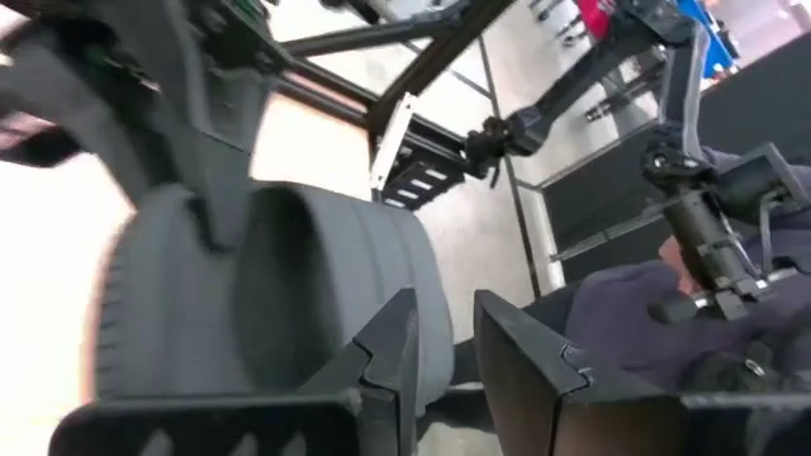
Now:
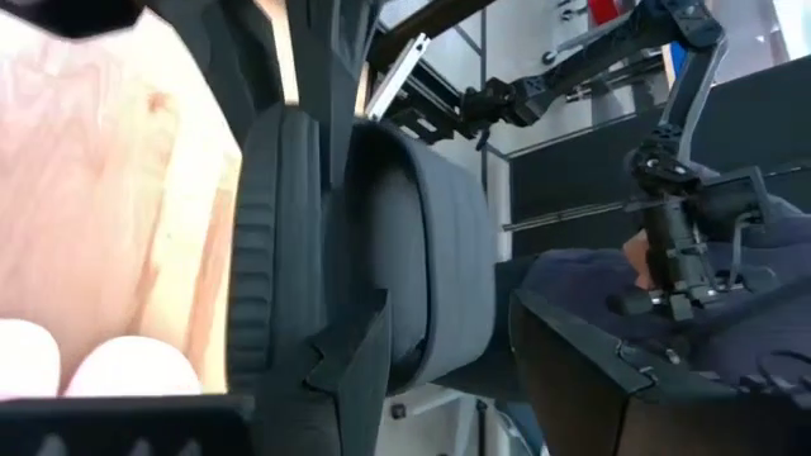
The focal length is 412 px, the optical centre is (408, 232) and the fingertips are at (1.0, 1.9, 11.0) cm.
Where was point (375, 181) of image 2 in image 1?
[305, 236]
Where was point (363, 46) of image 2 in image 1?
[255, 120]
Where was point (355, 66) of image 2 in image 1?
[244, 138]
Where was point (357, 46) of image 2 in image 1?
[245, 121]
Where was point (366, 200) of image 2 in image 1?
[303, 256]
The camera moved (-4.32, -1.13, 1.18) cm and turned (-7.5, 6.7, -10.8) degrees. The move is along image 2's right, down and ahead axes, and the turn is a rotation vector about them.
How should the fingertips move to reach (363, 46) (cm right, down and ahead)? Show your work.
In image 1: (255, 120)
Lens distortion: small
With the camera's turn undone = (255, 120) rotated by (7.5, -6.7, 10.8) degrees = (220, 17)
Disparity in x = 220 - 363 = -143 px
Pixels from centre = 220 - 408 = -188 px
Depth = (focal length × move right - pixels from centre × move ahead) / disparity = (412 × (-4.32) - (-188) × 1.18) / (-143) = (-1779.84 - (-221.84)) / (-143) = -1558 / (-143) = 10.9 cm
Right of the camera = (x - centre x) × depth / focal length = (363 - 408) × 10.9 / 412 = -1.2 cm
Down from the camera = (y - centre y) × depth / focal length = (46 - 232) × 10.9 / 412 = -4.9 cm
Offset = (right, down, depth) - fingertips = (-1.2, -4.9, 10.9) - (1.0, 1.9, 11.0) = (-2.2, -6.8, -0.1) cm
Between the fingers? no
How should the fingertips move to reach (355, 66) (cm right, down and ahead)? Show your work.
In image 1: (244, 138)
Lens distortion: small
With the camera's turn undone = (244, 138) rotated by (7.5, -6.7, 10.8) degrees = (205, 35)
Disparity in x = 205 - 355 = -150 px
Pixels from centre = 205 - 408 = -203 px
Depth = (focal length × move right - pixels from centre × move ahead) / disparity = (412 × (-4.32) - (-203) × 1.18) / (-150) = (-1779.84 - (-239.54)) / (-150) = -1540.3 / (-150) = 10.3 cm
Right of the camera = (x - centre x) × depth / focal length = (355 - 408) × 10.3 / 412 = -1.3 cm
Down from the camera = (y - centre y) × depth / focal length = (66 - 232) × 10.3 / 412 = -4.2 cm
Offset = (right, down, depth) - fingertips = (-1.3, -4.2, 10.3) - (1.0, 1.9, 11.0) = (-2.3, -6.1, -0.7) cm
Between the fingers? no
